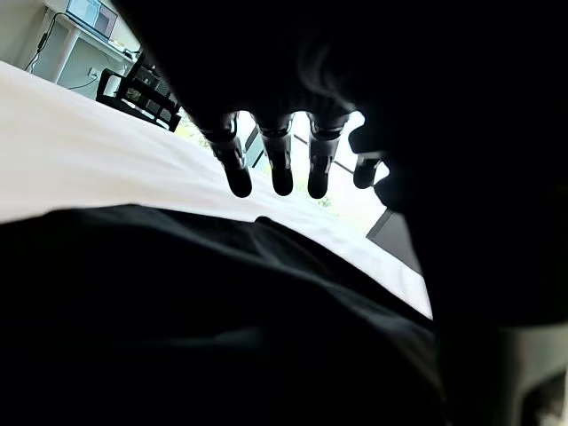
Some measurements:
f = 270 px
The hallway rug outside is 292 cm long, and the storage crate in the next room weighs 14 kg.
Is the point at (82, 219) out past 20 centimetres from the camera?
=> Nope
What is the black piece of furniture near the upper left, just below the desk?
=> A chair
How far from the camera would you say the black cloth near (221, 311) is?
=> The camera is 12.7 centimetres from the black cloth near (221, 311).
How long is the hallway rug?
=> 292 cm
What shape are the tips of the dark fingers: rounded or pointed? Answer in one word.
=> Rounded
Calculate the distance from the point at (355, 312) to the black cloth near (221, 311).
=> Approximately 8.5 centimetres.
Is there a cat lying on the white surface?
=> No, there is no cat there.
How much distance lies between the point at (27, 185) and the point at (82, 219), point to point?
=> Around 7.8 centimetres.
